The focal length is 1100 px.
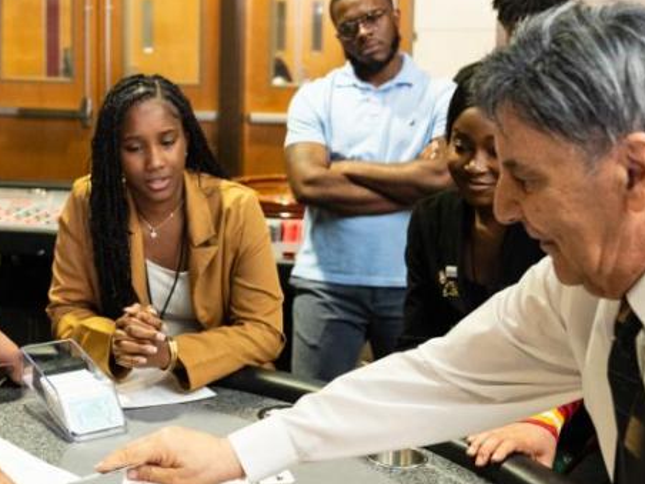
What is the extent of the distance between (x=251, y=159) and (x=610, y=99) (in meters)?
4.88

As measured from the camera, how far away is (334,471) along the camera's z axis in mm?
1774

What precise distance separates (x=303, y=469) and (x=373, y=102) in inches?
85.3

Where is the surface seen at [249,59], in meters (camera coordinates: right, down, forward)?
(-0.40, -0.98, 5.90)

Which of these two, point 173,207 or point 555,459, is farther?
point 173,207

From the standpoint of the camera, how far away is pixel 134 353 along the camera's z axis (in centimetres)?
219

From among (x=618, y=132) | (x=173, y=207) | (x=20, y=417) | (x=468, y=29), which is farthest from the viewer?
(x=468, y=29)

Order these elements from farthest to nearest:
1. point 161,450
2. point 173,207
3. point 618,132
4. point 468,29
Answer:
point 468,29, point 173,207, point 161,450, point 618,132

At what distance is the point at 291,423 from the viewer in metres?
1.62

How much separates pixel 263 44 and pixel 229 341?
3.86 metres

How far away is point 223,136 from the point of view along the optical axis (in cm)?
593

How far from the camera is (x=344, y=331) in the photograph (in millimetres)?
3599

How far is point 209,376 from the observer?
218 centimetres

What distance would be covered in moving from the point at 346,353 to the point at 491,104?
2.42 metres

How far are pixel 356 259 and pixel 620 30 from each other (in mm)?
2383

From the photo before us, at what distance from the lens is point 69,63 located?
6.08m

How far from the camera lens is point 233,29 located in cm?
580

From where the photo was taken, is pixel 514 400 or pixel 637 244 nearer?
pixel 637 244

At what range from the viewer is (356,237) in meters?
3.54

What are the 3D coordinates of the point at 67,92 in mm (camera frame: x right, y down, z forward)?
(-1435, -844, 6090)

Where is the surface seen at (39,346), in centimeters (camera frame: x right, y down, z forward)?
(-56, 21, 214)

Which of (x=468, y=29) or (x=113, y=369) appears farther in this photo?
(x=468, y=29)

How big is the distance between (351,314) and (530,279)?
201cm
